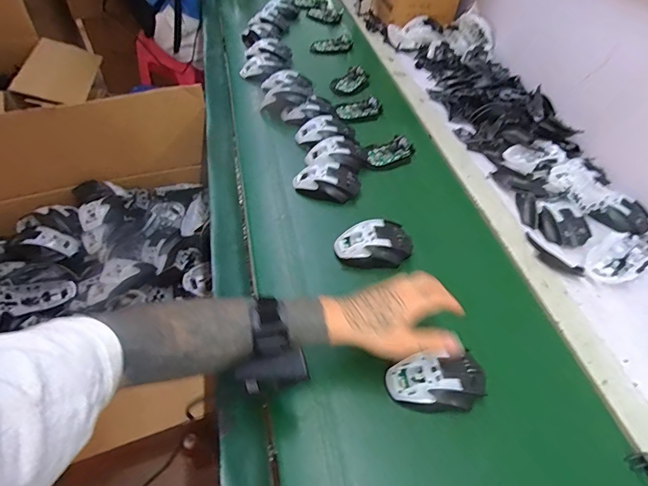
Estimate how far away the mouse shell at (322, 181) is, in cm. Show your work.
Edge pixels: (293, 178), (360, 190)
True size ≈ 12.1 cm
Apparent size = √((360 − 293)² + (190 − 178)²) = 68 px
Focal length ≈ 390 px
Distance from the camera = focal length × true size / apparent size = 390 × 12.1 / 68 = 69.4 cm
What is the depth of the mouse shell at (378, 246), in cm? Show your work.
Edge pixels: (333, 245), (412, 242)
True size ≈ 12.2 cm
Apparent size = √((412 − 333)² + (245 − 242)²) = 79 px
Distance from the camera = focal length × true size / apparent size = 390 × 12.2 / 79 = 60.2 cm
